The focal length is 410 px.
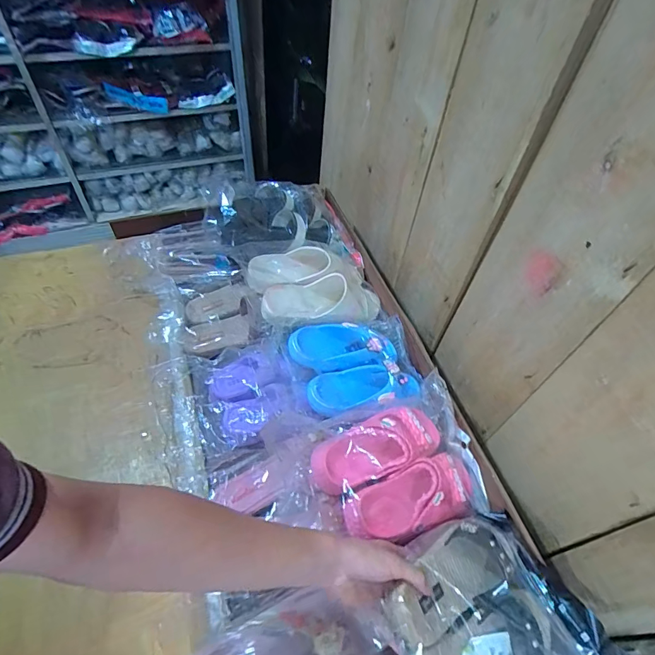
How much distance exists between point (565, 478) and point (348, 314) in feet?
1.41

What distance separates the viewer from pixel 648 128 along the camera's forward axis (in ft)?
1.32

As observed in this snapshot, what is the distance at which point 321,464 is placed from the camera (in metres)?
0.59

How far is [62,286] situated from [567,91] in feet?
3.04

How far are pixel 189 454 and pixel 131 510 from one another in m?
0.30

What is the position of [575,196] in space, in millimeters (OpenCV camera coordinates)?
(300, -158, 493)

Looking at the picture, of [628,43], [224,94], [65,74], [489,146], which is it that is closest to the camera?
[628,43]

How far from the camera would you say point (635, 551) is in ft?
1.67

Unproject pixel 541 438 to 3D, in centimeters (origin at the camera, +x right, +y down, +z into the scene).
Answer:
(33.2, 17.3, 63.5)

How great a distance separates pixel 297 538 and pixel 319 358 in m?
0.33

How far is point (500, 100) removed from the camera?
579mm

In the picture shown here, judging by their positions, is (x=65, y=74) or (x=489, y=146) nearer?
(x=489, y=146)

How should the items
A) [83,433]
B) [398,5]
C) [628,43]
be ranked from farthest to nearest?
[398,5] > [83,433] > [628,43]

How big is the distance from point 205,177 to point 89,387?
1.40 m

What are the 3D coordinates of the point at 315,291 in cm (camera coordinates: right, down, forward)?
(-2.2, -7.0, 78.4)

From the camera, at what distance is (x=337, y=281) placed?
2.544 ft

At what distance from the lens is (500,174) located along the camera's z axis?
0.60 m

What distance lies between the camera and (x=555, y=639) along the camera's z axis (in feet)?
1.66

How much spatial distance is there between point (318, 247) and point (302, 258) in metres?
0.04

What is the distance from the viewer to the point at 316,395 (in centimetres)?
64.1

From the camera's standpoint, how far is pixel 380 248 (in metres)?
1.00

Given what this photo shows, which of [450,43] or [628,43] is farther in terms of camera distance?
[450,43]

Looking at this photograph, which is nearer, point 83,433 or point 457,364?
point 83,433
